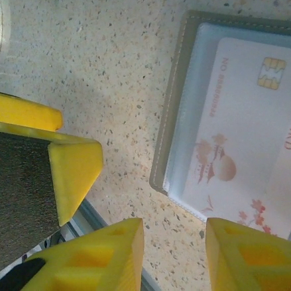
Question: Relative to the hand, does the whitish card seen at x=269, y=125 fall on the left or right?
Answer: right

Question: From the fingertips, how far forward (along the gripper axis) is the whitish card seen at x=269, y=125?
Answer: about 29 mm

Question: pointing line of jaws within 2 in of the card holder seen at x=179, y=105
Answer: yes

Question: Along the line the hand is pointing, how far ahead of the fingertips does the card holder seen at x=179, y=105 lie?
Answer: about 72 mm

